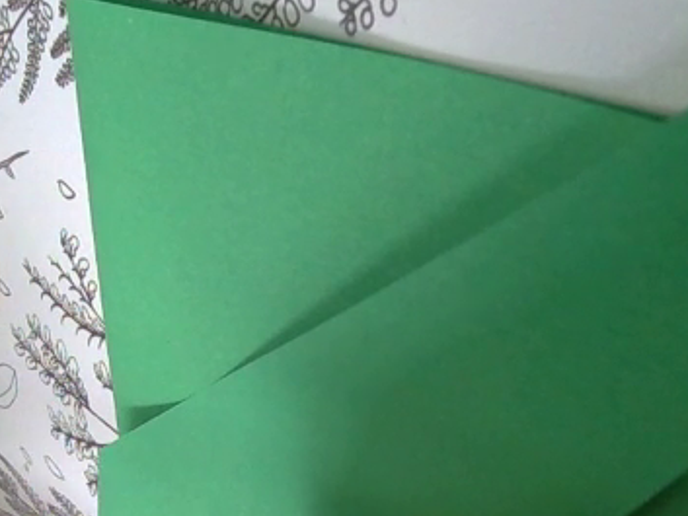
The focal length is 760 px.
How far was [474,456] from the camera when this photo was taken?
0.223ft

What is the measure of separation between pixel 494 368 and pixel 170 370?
0.049 meters

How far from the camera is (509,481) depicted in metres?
0.066

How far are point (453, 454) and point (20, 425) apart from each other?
0.110 m

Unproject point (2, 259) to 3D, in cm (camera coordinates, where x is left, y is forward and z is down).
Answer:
(5.9, 12.9, 0.0)

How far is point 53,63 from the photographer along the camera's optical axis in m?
0.098

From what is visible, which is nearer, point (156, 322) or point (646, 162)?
point (646, 162)

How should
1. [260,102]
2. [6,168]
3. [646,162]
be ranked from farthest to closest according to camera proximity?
[6,168]
[260,102]
[646,162]

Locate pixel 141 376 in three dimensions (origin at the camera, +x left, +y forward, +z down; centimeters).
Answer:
(2.8, 10.3, 1.7)

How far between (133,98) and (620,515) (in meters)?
0.065

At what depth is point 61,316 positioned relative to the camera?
4.68 inches

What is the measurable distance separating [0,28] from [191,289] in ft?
0.159

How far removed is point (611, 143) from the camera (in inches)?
2.06

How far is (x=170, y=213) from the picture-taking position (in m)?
0.088

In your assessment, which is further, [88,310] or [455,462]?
[88,310]

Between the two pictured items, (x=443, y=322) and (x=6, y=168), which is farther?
(x=6, y=168)

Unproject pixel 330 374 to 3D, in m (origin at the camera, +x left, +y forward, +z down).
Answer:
(0.001, 0.078, 0.012)

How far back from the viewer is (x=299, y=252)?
0.076m

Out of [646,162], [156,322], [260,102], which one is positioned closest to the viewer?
[646,162]

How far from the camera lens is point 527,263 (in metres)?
0.060

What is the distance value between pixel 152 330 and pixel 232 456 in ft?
0.065

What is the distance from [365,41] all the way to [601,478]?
40 mm

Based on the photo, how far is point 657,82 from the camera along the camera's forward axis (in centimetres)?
4.9
